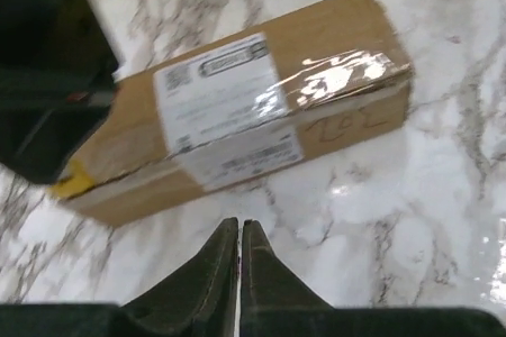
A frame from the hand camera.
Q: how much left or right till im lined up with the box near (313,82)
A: Should be 38 millimeters right.
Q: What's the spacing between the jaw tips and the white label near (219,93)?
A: 139 millimeters, roughly.
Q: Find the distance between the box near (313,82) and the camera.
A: About 259 millimeters from the camera.
